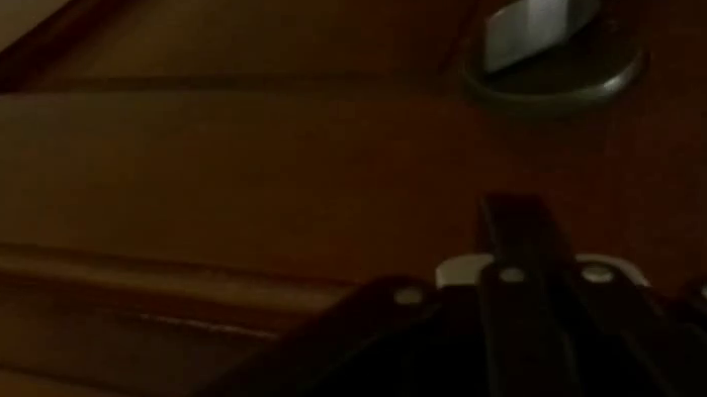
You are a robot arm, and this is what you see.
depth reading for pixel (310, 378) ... 4 inches.
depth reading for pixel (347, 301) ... 5 inches.
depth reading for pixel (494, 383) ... 4 inches.
